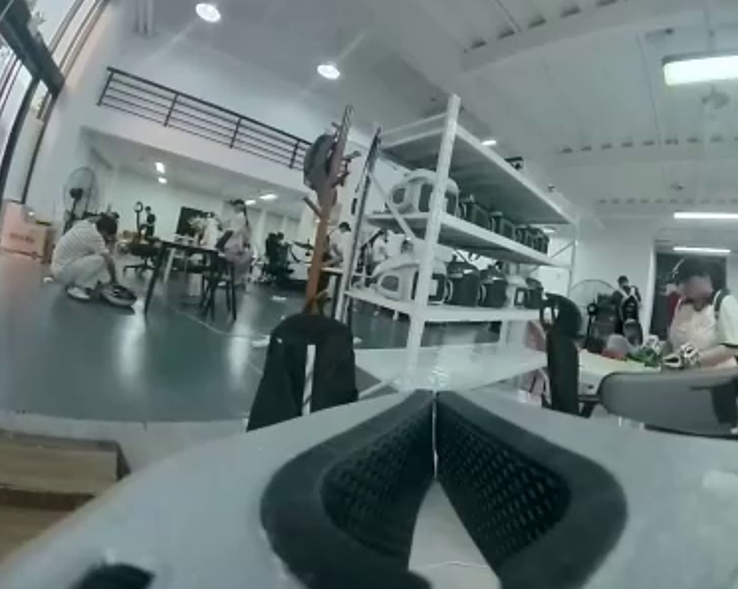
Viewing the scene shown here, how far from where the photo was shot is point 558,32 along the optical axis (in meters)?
1.17

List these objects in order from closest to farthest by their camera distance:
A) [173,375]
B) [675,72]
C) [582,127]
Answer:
[675,72], [173,375], [582,127]

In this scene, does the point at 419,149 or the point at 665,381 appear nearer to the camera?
the point at 665,381

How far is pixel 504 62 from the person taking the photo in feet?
5.08

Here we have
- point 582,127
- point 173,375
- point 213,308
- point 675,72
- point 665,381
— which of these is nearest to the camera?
point 665,381

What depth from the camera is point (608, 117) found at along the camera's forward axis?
196.7 cm

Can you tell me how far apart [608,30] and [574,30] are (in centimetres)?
21.2

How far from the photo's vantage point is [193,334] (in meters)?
2.67

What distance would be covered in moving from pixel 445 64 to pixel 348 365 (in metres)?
2.21

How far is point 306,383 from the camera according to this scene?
97.3cm

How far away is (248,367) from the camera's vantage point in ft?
7.33

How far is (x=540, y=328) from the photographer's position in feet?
9.59

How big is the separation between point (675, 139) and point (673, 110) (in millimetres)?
606

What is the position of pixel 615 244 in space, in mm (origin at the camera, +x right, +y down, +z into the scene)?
(4766, -838, 4532)

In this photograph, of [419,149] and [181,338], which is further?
[181,338]

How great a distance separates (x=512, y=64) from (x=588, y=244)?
15.010 ft

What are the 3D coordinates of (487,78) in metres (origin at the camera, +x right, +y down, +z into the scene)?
(0.953, -1.856, 2.013)

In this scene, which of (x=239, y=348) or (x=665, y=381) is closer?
(x=665, y=381)

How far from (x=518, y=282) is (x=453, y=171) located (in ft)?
3.12

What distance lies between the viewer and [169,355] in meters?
2.13

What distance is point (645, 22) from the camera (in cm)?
76.0

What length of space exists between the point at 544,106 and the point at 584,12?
1222 mm

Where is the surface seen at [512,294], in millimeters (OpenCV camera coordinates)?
(1017, 21, 1980)
